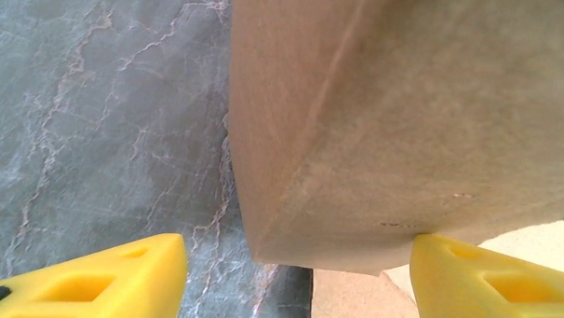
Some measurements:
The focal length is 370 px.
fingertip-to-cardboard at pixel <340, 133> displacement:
0 inches right, 2 inches up and 1 inch back
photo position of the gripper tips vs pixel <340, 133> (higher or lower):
lower
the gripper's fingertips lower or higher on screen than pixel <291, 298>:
higher
